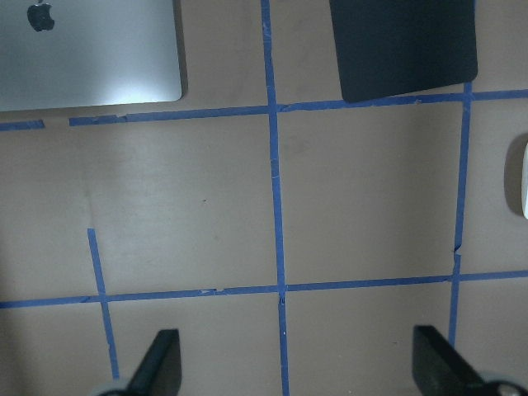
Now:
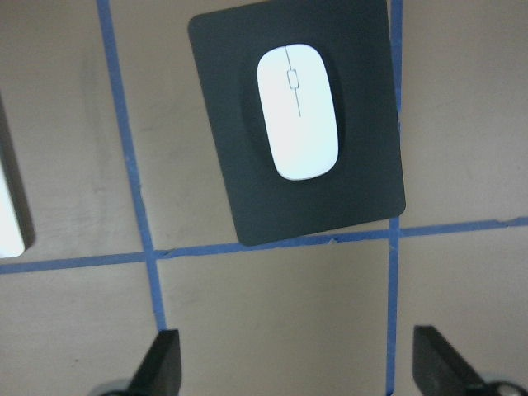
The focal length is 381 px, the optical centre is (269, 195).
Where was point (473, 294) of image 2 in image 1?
out of view
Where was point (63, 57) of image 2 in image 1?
out of view
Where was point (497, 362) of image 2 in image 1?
out of view
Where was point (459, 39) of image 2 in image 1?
out of view
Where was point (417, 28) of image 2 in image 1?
out of view
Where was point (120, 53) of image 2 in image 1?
out of view
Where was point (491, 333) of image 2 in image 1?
out of view
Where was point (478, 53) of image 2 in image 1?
out of view
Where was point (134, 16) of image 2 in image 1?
out of view
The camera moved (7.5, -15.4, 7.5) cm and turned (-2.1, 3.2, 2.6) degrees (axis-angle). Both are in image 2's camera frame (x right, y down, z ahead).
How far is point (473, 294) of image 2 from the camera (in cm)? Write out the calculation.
Same point in image 1: out of view, so can't triangulate
Depth by eye ~ 43.2 cm
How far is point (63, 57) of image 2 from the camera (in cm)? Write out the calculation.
Same point in image 1: out of view, so can't triangulate
Depth by eye ~ 33.8 cm
